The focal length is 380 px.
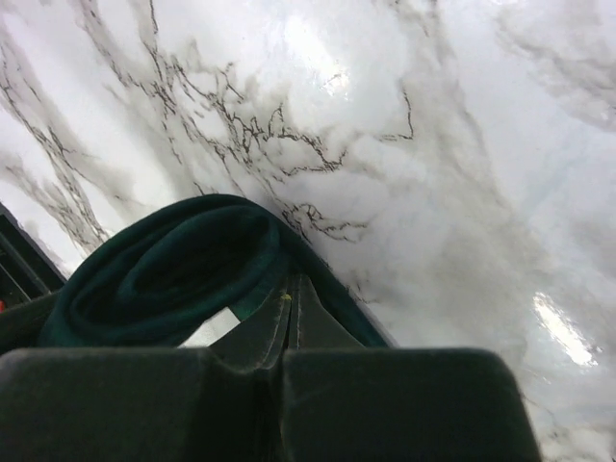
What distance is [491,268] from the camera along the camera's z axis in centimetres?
12.2

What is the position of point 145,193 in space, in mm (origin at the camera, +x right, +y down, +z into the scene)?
(-82, -19, 188)

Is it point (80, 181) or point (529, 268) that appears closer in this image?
point (529, 268)

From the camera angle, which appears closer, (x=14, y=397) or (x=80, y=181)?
(x=14, y=397)

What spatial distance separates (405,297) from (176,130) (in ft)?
0.384

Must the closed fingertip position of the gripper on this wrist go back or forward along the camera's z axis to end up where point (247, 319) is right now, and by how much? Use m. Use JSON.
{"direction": "back", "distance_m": 0.051}

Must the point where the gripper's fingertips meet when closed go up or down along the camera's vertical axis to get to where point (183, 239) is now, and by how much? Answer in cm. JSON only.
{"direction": "up", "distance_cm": 1.8}

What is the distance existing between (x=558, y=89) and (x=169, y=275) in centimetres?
11.7

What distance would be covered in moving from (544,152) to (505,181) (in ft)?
0.040

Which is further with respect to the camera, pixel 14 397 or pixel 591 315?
pixel 591 315

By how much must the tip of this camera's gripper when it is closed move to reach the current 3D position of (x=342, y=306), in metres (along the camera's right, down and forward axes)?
(0.019, 0.010, 0.003)

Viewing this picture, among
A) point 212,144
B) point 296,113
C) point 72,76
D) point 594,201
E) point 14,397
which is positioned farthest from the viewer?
point 72,76

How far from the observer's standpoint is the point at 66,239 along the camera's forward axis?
24.4 cm

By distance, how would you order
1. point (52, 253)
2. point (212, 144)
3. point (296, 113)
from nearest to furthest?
point (296, 113) < point (212, 144) < point (52, 253)

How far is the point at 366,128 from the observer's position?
0.123m

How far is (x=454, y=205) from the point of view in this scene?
12.0cm

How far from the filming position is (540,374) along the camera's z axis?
0.129 m

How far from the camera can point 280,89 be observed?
0.131m

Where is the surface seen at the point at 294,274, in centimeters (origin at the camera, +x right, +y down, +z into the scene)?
(-0.7, 1.7, 14.9)

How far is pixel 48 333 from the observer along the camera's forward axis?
8.9cm

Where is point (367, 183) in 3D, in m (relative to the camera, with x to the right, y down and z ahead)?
(0.019, -0.017, 0.130)

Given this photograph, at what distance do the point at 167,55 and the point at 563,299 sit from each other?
0.165 metres

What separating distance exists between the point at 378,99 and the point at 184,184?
0.098 metres

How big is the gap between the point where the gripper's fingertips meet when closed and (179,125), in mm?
82

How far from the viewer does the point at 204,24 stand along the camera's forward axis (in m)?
0.135

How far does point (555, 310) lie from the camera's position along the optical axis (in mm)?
118

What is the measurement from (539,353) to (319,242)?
8.6 cm
